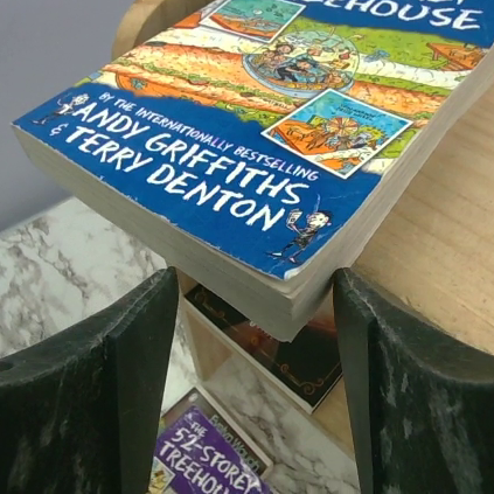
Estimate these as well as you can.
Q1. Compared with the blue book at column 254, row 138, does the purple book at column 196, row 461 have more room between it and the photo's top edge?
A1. Yes

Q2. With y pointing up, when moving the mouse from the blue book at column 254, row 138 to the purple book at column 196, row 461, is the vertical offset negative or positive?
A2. Negative

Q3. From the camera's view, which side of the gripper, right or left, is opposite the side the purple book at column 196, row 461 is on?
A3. Right

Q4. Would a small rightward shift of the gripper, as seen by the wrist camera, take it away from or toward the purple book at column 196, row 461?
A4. Away from

